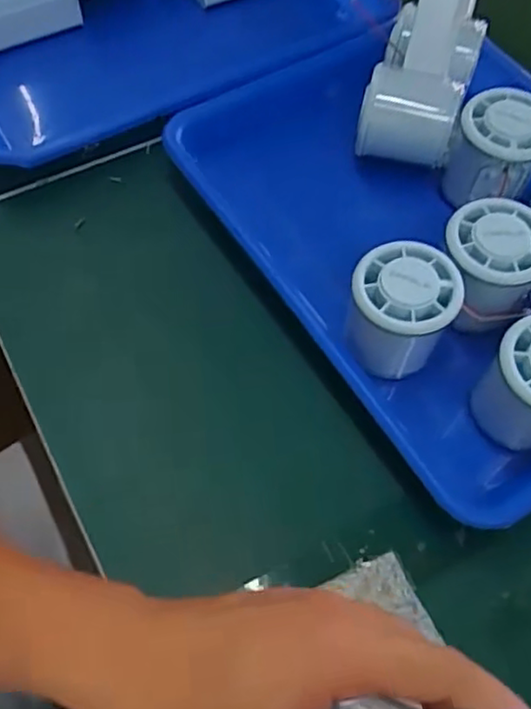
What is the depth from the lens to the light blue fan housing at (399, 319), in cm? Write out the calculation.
Opposite edges: (403, 240), (403, 379)
Actual size across the view ≈ 7.7 cm
Size in the image = 379 − 240 = 139 px
Focal length ≈ 670 px
Depth = focal length × actual size / size in the image = 670 × 7.7 / 139 = 37.1 cm
